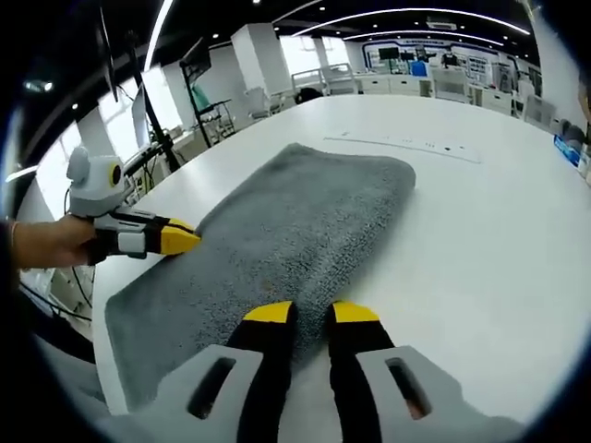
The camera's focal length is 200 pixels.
point (451, 103) depth value (centimeters) ... 50
point (292, 121) depth (from camera) (centimeters) ... 58
point (292, 121) ↔ point (374, 163) distance (centimeters) ... 47
more distant of point (374, 81) / point (374, 163) ... point (374, 81)
nearest to cam (point (208, 129)|point (386, 133)) ... point (386, 133)
camera-to-point (411, 187) distance (centimeters) ... 17
true distance point (208, 129) to point (386, 133) (centimeters) ... 210
